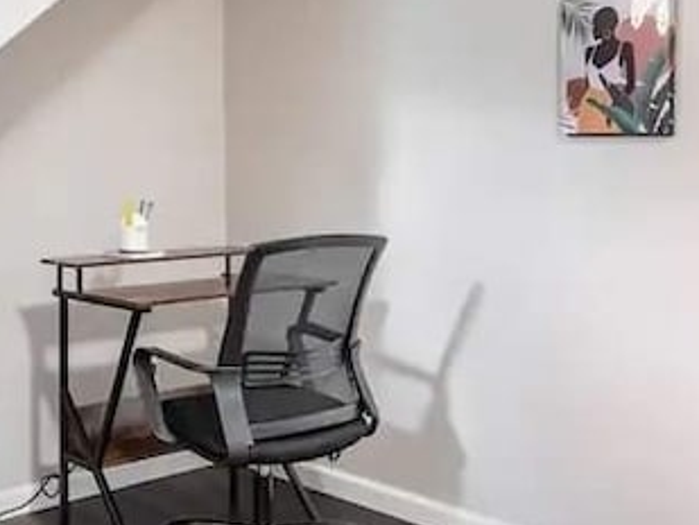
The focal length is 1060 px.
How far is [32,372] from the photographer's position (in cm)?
345

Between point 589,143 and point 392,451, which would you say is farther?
point 392,451

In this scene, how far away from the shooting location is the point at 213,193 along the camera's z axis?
3991 millimetres

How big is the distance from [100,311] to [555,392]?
154 cm

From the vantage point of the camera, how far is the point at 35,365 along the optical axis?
3.46m

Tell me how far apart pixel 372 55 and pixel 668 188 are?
109 centimetres

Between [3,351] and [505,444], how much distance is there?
160 centimetres

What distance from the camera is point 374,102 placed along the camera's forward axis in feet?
11.4

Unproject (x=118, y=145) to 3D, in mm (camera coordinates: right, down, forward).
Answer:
(-811, -410, 3654)

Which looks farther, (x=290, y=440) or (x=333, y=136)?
(x=333, y=136)

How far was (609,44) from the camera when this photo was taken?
2870 mm

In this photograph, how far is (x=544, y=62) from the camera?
9.91 feet

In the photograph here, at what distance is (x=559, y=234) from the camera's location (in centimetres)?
304

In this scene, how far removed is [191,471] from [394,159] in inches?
55.9

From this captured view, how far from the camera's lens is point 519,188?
3.11m

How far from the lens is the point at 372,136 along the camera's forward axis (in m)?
3.49

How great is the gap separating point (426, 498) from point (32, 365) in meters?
1.35

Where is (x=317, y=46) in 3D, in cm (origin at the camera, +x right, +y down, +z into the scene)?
(-11, -74, 361)

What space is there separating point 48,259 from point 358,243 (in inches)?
45.5

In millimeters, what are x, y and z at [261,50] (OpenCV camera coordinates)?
(-319, -768, 3808)

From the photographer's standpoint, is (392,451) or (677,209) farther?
(392,451)
